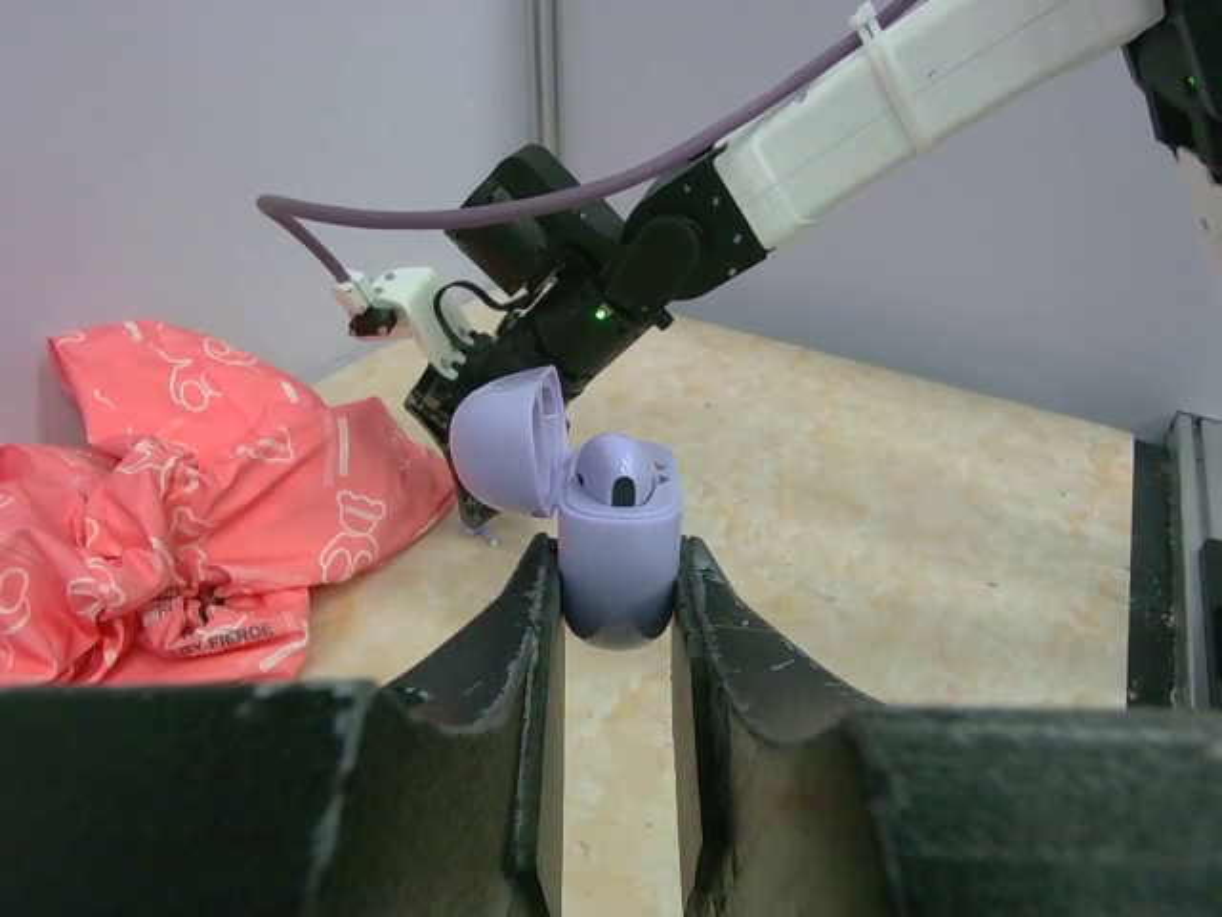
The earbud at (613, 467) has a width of 1.3 cm.
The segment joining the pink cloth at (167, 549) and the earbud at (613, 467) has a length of 39.7 cm.
